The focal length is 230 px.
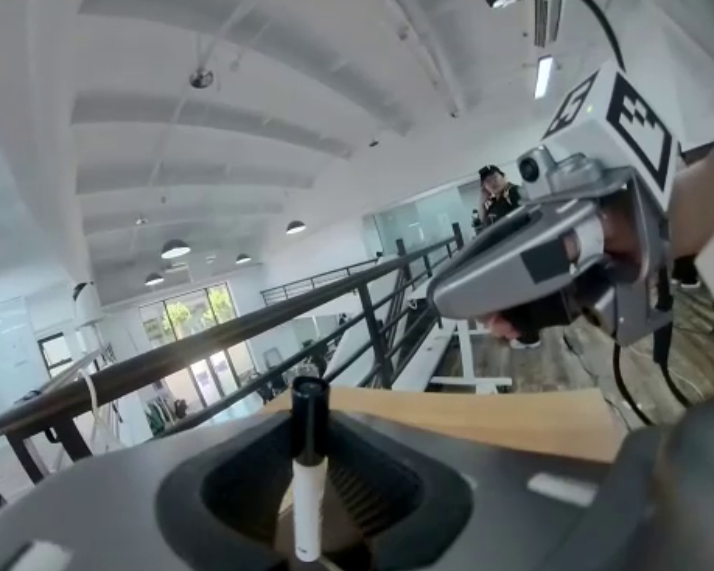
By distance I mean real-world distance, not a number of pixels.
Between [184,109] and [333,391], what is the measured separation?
3551 mm

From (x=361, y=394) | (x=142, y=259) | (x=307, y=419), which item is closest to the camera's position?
(x=307, y=419)

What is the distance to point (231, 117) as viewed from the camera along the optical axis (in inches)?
103.85

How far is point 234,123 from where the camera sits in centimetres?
270.0

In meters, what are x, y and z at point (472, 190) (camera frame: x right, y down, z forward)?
(2.978, -2.410, 5.703)

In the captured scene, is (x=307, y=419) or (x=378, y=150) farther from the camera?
(x=378, y=150)

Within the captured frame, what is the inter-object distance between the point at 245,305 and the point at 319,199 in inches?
134.45

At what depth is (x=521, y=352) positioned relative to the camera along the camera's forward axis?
5.600 feet

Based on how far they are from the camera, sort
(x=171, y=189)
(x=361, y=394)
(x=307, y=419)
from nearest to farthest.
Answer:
(x=307, y=419) → (x=361, y=394) → (x=171, y=189)

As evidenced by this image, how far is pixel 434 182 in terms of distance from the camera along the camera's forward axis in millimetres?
4678

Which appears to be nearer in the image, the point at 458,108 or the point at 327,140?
the point at 458,108

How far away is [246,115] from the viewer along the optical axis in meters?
2.774

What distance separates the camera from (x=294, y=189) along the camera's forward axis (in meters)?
5.686

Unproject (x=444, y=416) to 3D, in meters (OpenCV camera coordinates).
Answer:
(0.185, 0.261, 0.435)

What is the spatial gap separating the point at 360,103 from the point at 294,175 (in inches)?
106.37

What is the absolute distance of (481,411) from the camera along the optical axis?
16.44 inches

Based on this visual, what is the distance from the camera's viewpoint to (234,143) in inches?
126.96

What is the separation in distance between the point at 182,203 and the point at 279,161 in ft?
7.281

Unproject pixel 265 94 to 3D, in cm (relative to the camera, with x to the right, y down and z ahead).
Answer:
(-110.4, -260.5, 251.0)

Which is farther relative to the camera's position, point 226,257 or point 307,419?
point 226,257

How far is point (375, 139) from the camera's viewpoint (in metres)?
4.869

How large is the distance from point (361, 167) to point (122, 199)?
494.2 centimetres

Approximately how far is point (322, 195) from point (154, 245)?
14.498 feet
